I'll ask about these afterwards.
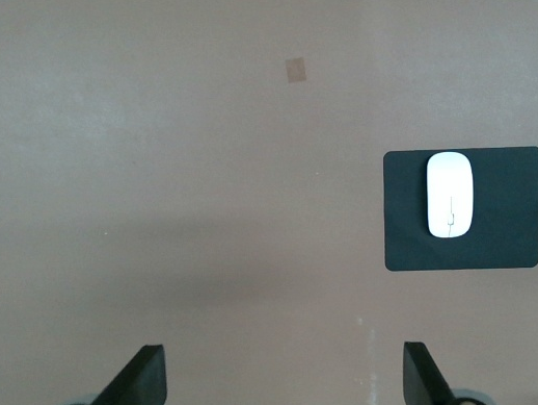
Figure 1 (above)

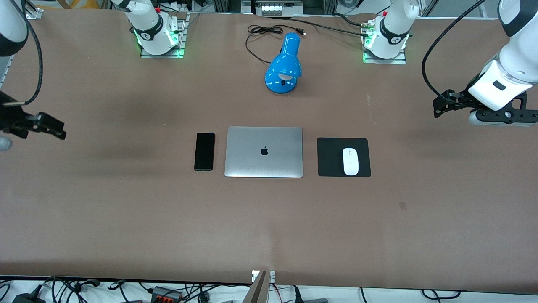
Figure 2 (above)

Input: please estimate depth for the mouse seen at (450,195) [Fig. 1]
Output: 52.7 centimeters
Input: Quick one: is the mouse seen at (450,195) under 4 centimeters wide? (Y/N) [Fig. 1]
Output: N
